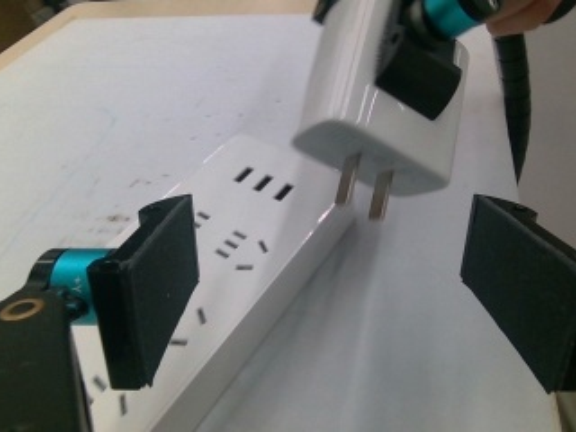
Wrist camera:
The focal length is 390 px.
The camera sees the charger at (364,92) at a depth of 11.3 cm.
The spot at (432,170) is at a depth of 12.0 cm.
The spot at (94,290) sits 7.1 cm from the camera.
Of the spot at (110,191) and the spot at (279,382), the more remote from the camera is the spot at (110,191).
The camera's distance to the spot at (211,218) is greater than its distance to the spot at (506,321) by 11.3 cm.
